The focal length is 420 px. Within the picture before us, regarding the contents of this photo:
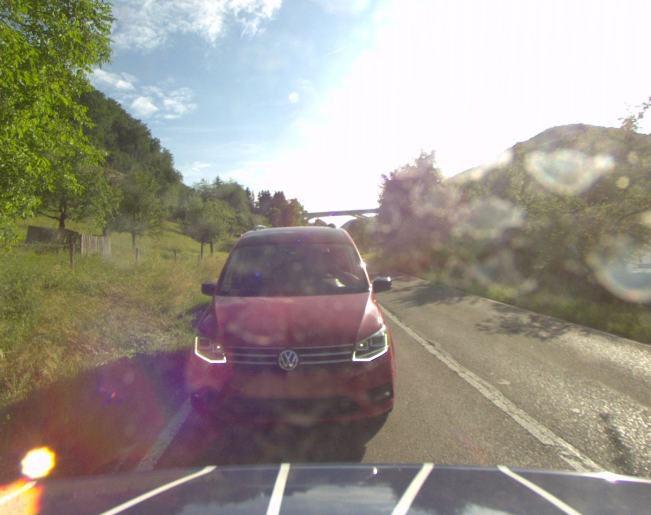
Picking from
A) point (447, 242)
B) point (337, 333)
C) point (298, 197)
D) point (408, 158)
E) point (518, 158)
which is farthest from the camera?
point (298, 197)

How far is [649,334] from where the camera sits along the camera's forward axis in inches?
286

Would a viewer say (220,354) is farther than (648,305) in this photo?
No

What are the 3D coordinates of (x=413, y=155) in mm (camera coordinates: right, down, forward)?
(6915, -8191, 34957)

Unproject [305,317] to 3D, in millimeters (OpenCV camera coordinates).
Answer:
(-201, 527, 3734)

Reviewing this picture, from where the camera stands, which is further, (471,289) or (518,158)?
(518,158)

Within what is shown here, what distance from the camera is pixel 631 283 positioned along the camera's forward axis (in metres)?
11.9

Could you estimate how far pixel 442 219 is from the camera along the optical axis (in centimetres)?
2539

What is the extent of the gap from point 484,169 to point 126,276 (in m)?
20.0

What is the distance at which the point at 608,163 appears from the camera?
1900 centimetres

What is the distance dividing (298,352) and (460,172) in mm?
33143

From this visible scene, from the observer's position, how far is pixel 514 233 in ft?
56.8

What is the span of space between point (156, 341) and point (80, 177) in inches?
486

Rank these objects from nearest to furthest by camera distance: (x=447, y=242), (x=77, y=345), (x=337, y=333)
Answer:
1. (x=337, y=333)
2. (x=77, y=345)
3. (x=447, y=242)

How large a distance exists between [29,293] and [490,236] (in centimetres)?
1531

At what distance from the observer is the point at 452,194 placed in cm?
2746

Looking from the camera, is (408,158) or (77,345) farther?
(408,158)

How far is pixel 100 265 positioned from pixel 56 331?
6557 mm

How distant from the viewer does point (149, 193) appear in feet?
80.2

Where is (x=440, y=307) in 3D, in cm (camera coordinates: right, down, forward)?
(284, 125, 1107)

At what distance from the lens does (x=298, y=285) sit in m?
6.17

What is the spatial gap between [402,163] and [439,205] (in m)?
8.32

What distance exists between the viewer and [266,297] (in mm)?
4970
